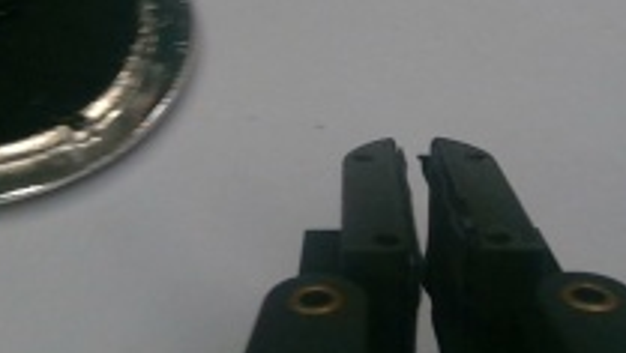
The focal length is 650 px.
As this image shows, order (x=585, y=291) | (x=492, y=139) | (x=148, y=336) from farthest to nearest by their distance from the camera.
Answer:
(x=492, y=139)
(x=148, y=336)
(x=585, y=291)

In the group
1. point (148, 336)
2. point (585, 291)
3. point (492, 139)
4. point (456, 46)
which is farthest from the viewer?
point (456, 46)

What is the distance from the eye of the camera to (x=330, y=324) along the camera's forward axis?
2.54 inches

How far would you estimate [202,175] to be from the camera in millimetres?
162

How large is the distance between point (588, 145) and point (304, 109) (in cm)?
7.5

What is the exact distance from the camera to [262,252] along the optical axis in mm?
148

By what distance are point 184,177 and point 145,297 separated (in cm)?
3.2

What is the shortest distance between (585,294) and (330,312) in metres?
0.03

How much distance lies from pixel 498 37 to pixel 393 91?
40 millimetres

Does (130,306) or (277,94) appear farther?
(277,94)

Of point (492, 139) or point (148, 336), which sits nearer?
point (148, 336)

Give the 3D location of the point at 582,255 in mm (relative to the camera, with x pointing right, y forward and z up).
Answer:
(61, 143, -18)

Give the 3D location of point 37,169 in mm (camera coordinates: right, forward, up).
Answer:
(-67, 163, 2)

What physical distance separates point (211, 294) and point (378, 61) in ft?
0.27

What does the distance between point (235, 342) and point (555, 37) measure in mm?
128

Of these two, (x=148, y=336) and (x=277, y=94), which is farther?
(x=277, y=94)

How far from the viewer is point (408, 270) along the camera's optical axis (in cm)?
7.2

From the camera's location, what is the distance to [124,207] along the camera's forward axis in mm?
157

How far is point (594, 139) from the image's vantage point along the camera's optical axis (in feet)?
0.54

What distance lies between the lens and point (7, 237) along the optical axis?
0.15 metres

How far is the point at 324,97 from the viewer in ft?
0.58

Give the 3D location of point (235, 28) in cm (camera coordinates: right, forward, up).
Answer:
(-2.3, 19.6, 4.5)

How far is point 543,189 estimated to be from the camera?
15.5 centimetres
